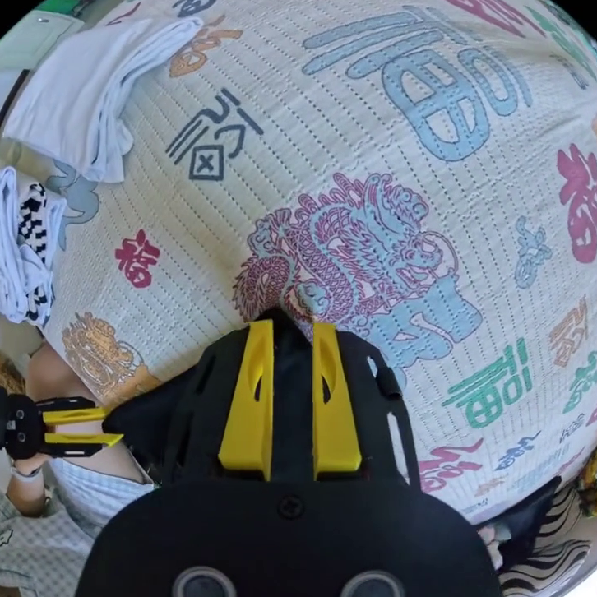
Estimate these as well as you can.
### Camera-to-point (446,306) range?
Approx. 147 mm.

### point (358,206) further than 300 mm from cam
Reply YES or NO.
NO.

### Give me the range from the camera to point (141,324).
Approx. 181 mm.

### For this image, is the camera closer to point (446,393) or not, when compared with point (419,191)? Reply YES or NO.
NO.

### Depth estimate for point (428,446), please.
Approx. 189 mm.

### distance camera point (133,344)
Approx. 190 mm.

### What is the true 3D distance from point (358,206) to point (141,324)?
Approx. 202 mm.

